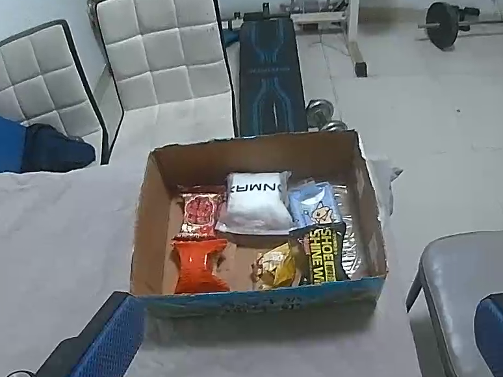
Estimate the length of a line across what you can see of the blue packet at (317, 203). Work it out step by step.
Physical size ≈ 7.4 cm
Edges: (290, 212), (335, 198)
Size in the image = sqrt((335 - 290)^2 + (212 - 198)^2) = 47 px
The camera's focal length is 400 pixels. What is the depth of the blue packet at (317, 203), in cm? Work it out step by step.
Depth = focal length * physical size / size in the image = 400 * 7.4 / 47 = 63.0 cm
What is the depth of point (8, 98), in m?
1.056
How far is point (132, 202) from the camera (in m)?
0.682
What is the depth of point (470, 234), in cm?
97.7
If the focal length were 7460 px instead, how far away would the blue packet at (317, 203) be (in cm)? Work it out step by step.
Depth = focal length * physical size / size in the image = 7460 * 7.4 / 47 = 1174.6 cm
